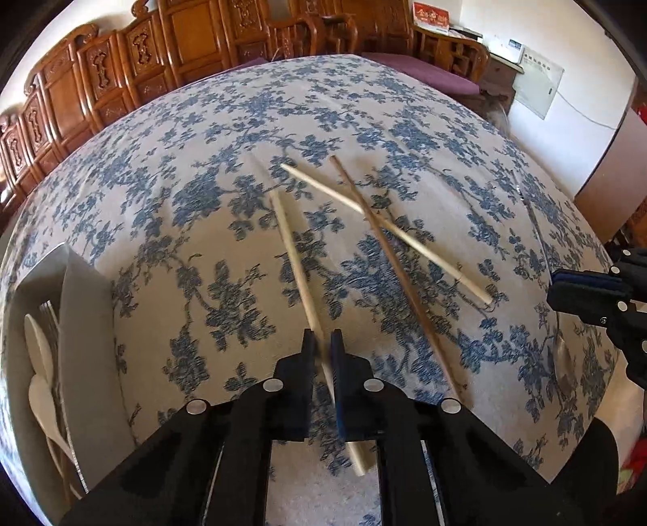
Of pixel x=411, y=395 and pixel x=173, y=289, the one nearer the lens is pixel x=411, y=395.
The camera sees pixel x=145, y=240 at a depth of 17 centimetres.
Of the pair pixel x=322, y=77 and pixel x=369, y=252, the one farther out is pixel x=322, y=77.
The range from the camera to pixel x=165, y=327 is 13 centimetres.
Looking through the camera, pixel x=349, y=164 is about 20 centimetres away.
A straight line from pixel x=165, y=327 to pixel x=369, y=252 would be 14 centimetres long.
